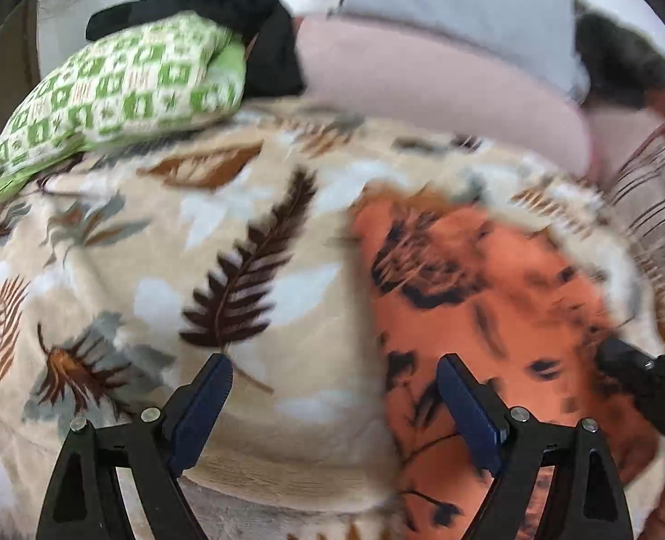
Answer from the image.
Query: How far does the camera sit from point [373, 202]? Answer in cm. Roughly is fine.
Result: 21 cm
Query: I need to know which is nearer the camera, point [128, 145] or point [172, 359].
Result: point [172, 359]
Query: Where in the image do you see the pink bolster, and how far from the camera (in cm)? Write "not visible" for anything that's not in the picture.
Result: [424, 85], 35 cm
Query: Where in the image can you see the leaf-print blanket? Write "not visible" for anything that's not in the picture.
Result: [195, 286]
